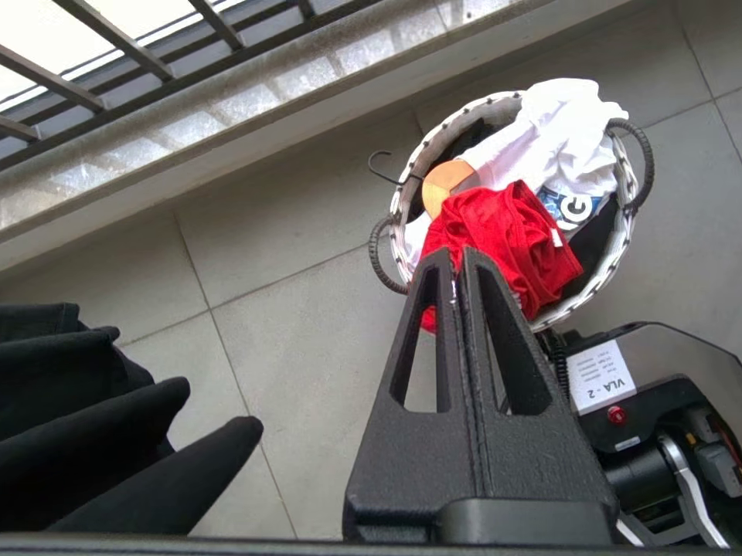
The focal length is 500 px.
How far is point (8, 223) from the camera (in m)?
0.946
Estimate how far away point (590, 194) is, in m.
0.759
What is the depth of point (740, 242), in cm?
108.5
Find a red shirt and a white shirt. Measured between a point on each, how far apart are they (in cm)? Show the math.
Red shirt: at (510, 235), depth ≈ 69.1 cm
White shirt: at (556, 139), depth ≈ 75.0 cm
Gap across the image ≈ 17.2 cm
Depth gap = 75.0 - 69.1 = 5.9 cm
Straight-line distance = sqrt(gap across the image^2 + depth gap^2) = sqrt(17.2^2 + 5.9^2) = 18.2 cm
